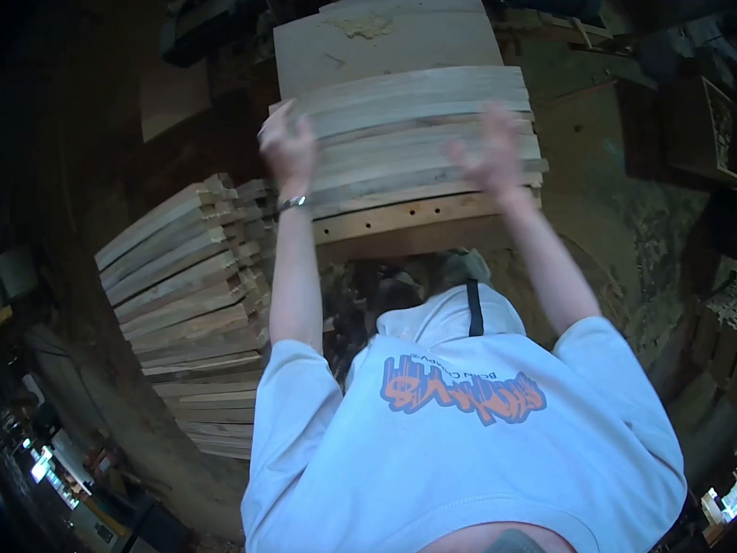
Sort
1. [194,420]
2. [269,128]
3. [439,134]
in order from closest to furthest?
[269,128] → [439,134] → [194,420]

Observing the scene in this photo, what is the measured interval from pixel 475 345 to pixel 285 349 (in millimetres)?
256

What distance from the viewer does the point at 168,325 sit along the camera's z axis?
1.766 ft

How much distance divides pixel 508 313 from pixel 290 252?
0.387m

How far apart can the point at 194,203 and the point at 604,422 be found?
65.4 cm

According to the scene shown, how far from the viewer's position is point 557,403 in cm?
22.6

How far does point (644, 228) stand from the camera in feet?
3.687

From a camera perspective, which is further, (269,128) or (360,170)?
(360,170)

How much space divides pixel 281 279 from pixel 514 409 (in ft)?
1.050

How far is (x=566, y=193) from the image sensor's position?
1.103 m

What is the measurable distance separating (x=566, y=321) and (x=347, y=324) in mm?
732

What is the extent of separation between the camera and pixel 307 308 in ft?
1.243

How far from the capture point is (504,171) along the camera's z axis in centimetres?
36.0

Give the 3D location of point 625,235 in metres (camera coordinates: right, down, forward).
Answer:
(1.435, -0.243, 1.149)

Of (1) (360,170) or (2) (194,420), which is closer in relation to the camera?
(1) (360,170)

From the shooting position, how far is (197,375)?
575 mm

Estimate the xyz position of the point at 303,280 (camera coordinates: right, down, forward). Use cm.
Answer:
(-8.7, 0.6, 38.1)

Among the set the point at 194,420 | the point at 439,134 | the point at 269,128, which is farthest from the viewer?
the point at 194,420

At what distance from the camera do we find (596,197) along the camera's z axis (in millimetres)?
1101

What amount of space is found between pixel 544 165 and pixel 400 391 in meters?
0.456

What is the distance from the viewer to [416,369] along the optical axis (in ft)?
1.015

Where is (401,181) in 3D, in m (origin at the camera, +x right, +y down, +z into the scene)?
(0.054, -0.161, 0.471)

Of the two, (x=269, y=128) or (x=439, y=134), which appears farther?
(x=439, y=134)
